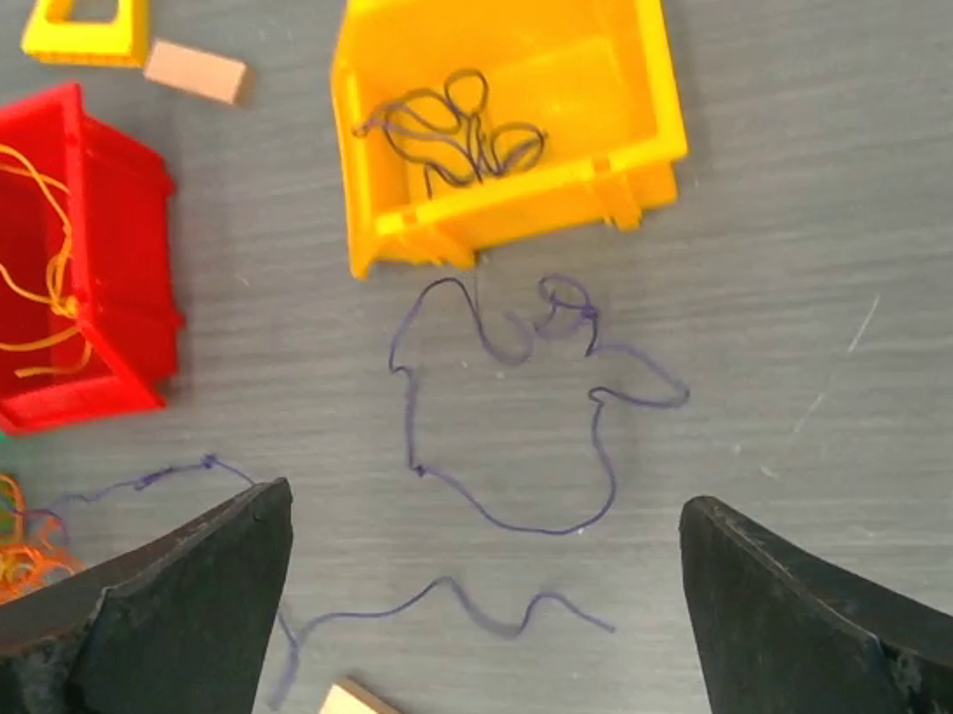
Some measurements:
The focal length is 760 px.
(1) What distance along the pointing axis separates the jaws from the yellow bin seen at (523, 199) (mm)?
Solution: Around 204 mm.
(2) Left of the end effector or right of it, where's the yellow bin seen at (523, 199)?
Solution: Right.
